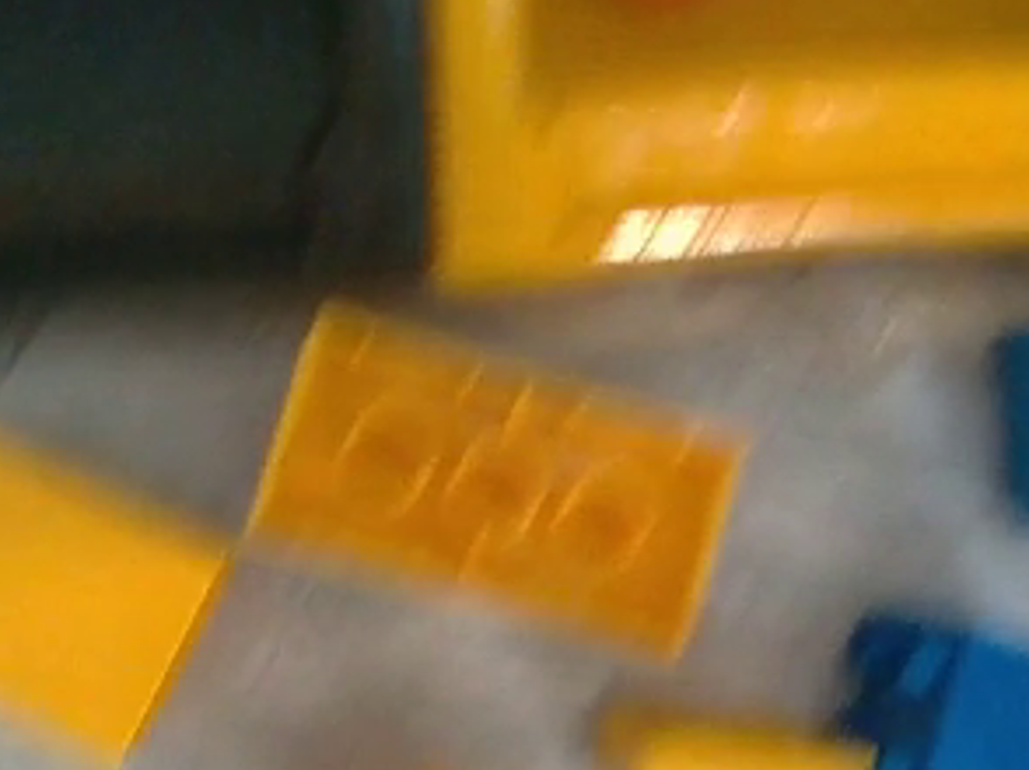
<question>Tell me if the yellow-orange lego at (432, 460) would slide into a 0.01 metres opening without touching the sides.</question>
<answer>No.</answer>
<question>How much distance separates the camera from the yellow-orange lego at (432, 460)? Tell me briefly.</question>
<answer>That's 0.196 metres.</answer>
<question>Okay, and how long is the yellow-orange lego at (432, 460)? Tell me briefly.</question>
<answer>I'd guess 0.063 metres.</answer>
